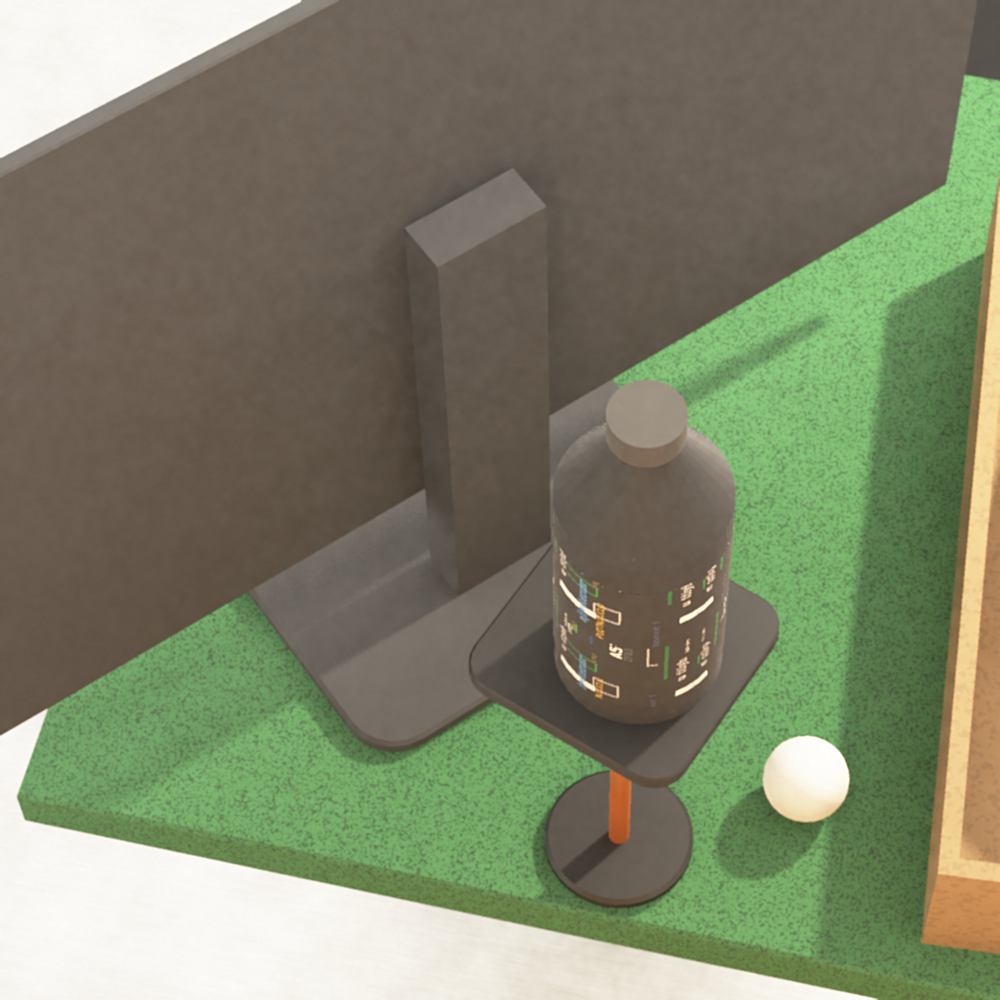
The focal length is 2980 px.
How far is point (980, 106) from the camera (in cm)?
163.2
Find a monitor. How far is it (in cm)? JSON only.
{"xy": [401, 305], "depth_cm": 129.0}
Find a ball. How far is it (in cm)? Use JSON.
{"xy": [805, 779], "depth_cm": 137.4}
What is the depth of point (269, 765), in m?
1.426
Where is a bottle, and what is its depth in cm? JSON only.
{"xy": [641, 559], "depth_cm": 111.2}
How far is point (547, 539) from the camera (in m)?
1.474
